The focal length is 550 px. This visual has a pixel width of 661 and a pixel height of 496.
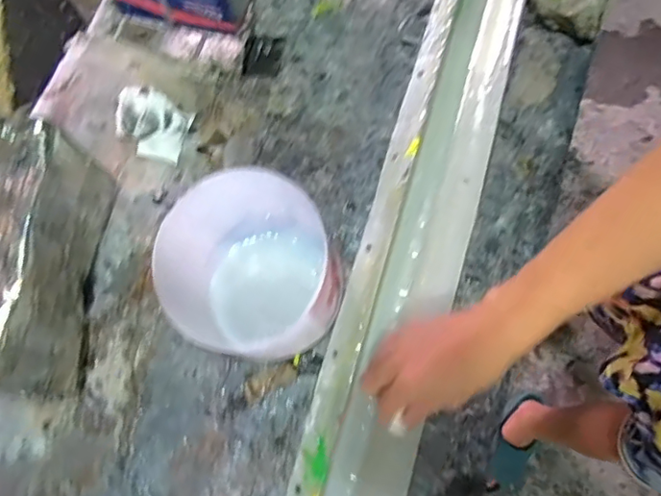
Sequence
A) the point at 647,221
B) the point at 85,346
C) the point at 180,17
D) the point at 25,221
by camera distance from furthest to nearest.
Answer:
1. the point at 180,17
2. the point at 85,346
3. the point at 25,221
4. the point at 647,221

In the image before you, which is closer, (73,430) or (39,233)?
(39,233)

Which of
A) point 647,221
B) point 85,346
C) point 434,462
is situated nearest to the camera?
point 647,221

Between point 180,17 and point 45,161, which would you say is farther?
point 180,17

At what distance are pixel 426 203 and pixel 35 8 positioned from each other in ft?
4.046

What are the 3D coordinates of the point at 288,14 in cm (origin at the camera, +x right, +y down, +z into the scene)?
(-5.4, -29.8, 70.5)

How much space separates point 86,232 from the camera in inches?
23.75

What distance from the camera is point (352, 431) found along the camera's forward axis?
0.506 meters

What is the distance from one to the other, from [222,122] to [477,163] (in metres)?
0.307

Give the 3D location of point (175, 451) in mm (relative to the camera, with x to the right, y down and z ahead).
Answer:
(-162, 212, 571)

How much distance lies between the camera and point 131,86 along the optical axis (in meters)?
0.668

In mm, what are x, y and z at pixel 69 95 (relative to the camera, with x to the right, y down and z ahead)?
(-324, -189, 683)

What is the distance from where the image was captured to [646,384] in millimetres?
577

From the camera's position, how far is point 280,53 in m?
0.693

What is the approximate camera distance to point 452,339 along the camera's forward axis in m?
0.422

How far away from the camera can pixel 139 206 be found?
2.119ft

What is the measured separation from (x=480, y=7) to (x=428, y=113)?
0.495ft

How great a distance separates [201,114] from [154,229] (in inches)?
5.94

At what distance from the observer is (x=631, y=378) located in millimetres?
594

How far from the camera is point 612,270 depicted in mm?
374

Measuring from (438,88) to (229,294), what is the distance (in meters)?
0.318

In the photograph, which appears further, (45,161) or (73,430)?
(73,430)

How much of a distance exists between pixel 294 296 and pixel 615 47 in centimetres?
155.3
